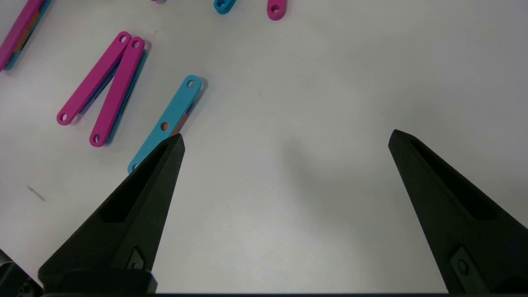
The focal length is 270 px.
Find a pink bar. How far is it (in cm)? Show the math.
Pixel: (103, 126)
Edge pixels: (95, 146), (139, 37)
Apparent size = √((139 - 95)² + (146 - 37)²) = 118 px
Real size ≈ 12.8 cm
Depth = focal length · real size / apparent size = 270 · 12.8 / 118 = 29.3 cm
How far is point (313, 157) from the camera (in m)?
0.238
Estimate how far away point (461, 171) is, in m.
0.209
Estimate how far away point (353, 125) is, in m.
0.235
